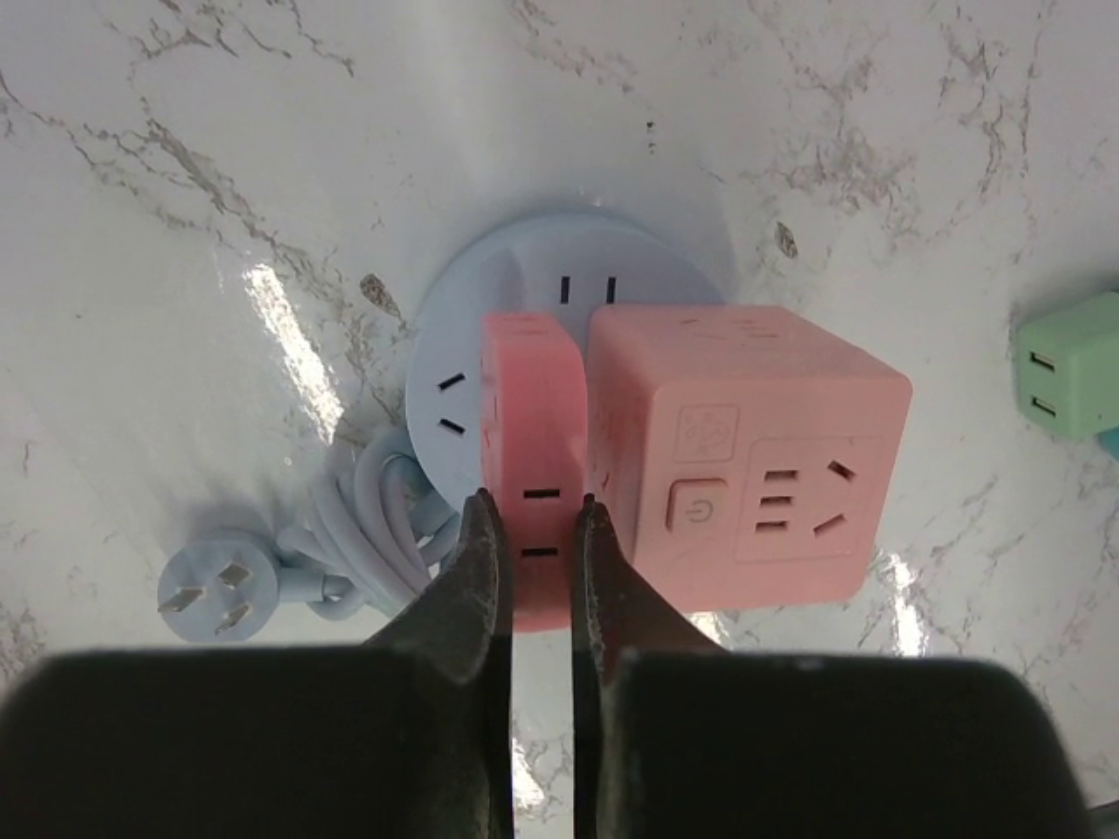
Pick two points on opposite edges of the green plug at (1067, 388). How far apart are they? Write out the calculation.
Real span ≈ 4.4 cm
Opposite edges: (1067, 308), (1067, 437)
Span in pixels = 437 − 308 = 129 px
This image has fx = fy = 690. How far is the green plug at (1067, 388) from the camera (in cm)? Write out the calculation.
Distance = focal length × real span ÷ span in pixels = 690 × 4.4 ÷ 129 = 23.5 cm
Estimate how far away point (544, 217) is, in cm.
20.3
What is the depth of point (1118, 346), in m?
0.218
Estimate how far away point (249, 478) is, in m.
0.228
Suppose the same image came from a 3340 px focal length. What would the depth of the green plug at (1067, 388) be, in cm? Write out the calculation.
Distance = focal length × real span ÷ span in pixels = 3340 × 4.4 ÷ 129 = 113.9 cm
